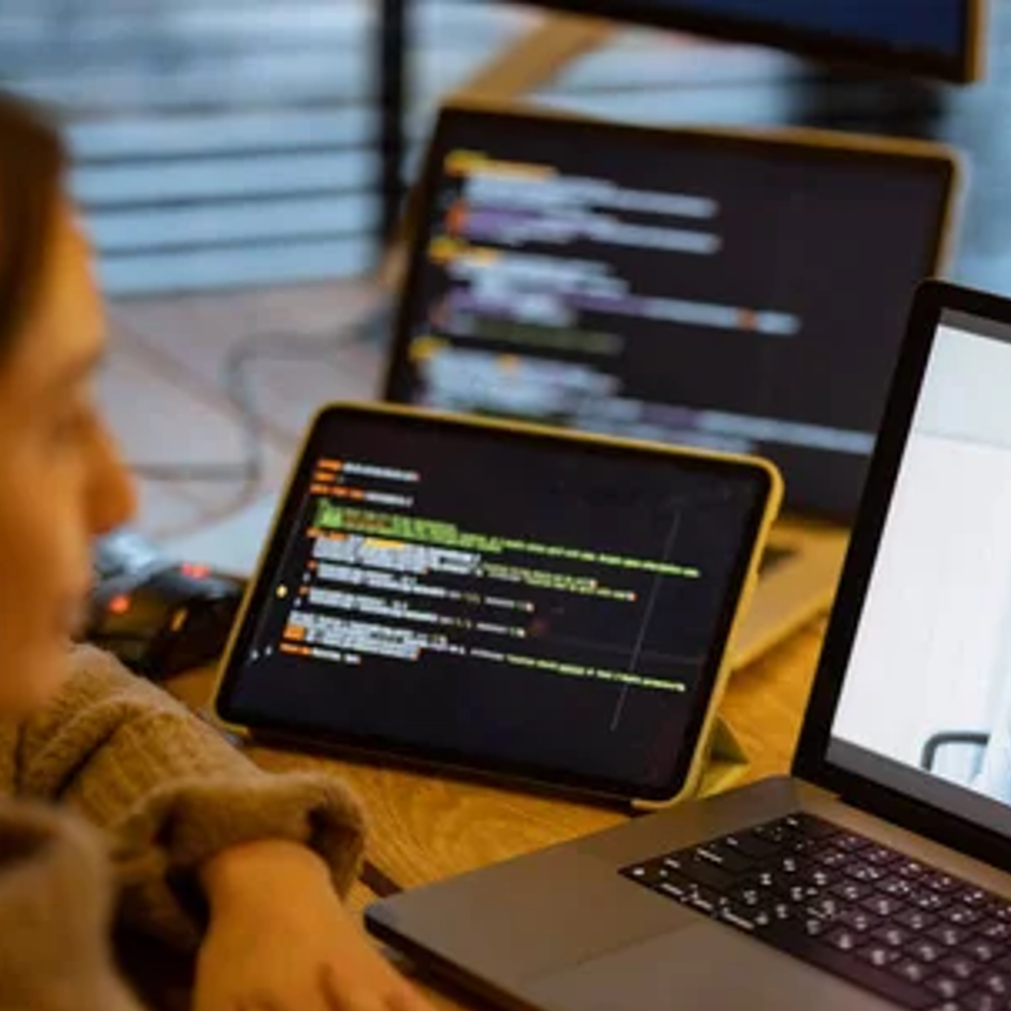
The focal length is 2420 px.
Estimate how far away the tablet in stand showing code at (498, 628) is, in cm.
125.9
